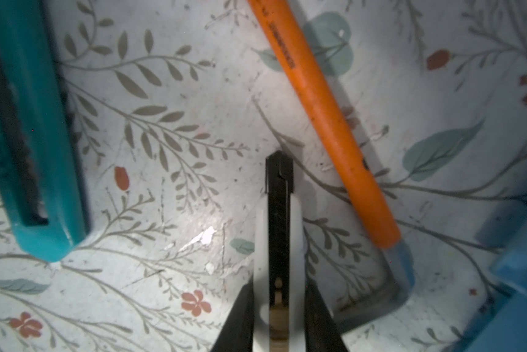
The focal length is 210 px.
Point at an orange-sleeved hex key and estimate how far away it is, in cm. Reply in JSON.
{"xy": [274, 13], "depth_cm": 6.3}
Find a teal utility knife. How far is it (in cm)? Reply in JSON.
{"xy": [37, 175], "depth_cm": 7.7}
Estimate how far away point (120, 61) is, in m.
0.076
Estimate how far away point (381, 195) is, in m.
0.076
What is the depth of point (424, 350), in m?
0.102
